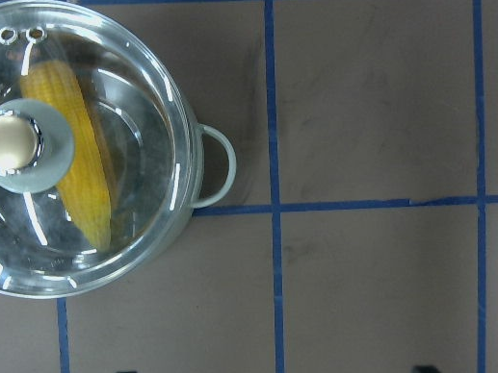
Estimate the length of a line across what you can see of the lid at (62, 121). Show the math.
Actual size ≈ 23.2 cm
Opposite edges: (62, 2), (62, 294)
Size in the image = 294 - 2 = 292 px
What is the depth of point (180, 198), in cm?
37.1
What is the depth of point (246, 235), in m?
0.499
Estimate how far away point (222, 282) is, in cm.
50.1
